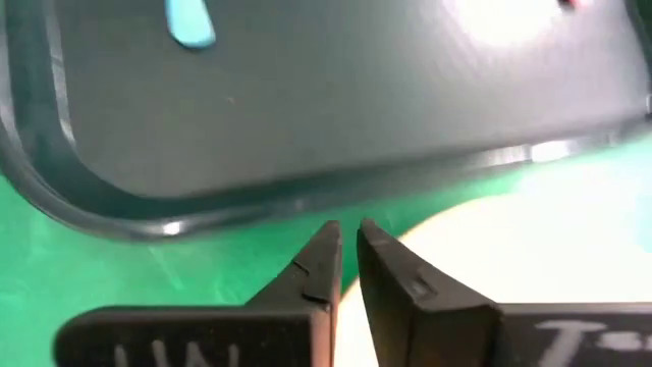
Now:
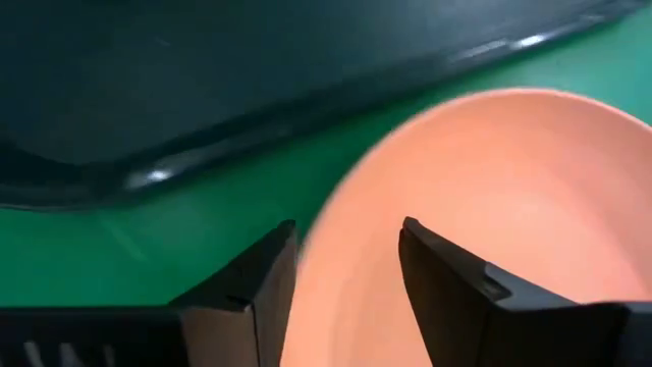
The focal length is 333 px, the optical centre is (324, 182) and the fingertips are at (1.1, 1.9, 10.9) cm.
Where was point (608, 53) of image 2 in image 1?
[610, 169]
